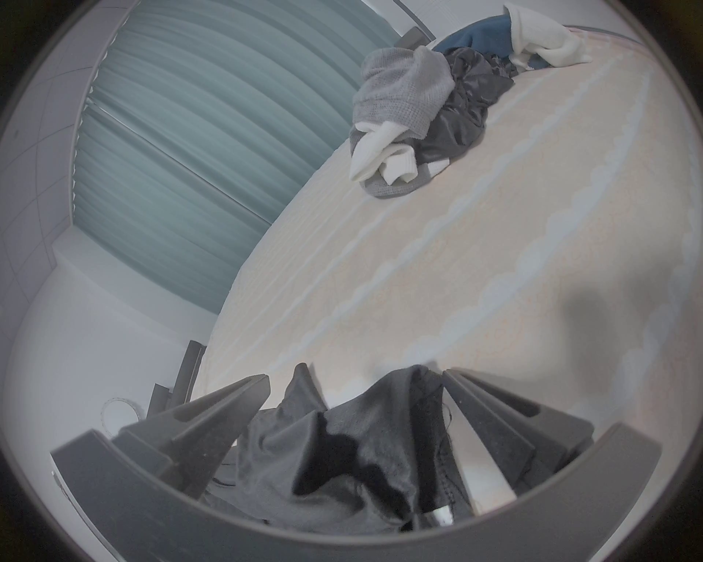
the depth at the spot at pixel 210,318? approx. 217.4 cm
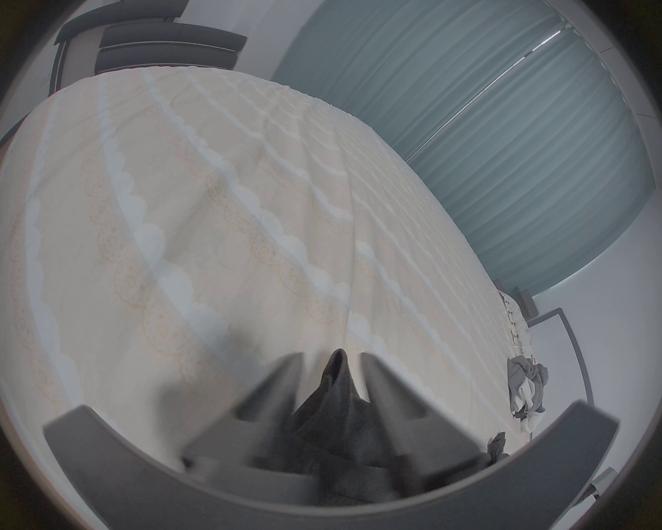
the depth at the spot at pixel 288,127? approx. 24.5 cm
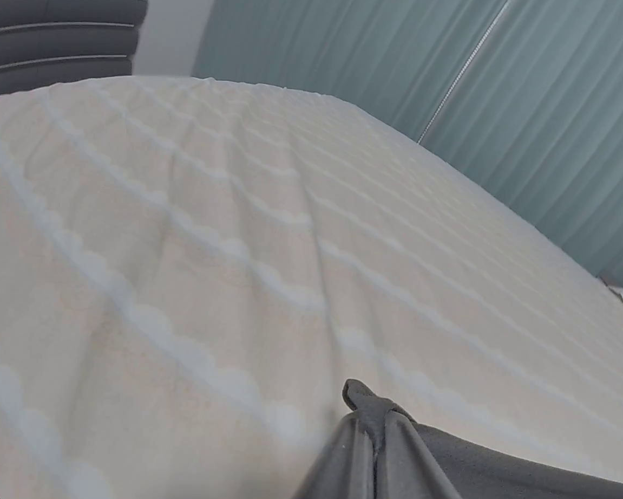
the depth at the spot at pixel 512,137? approx. 110.6 cm
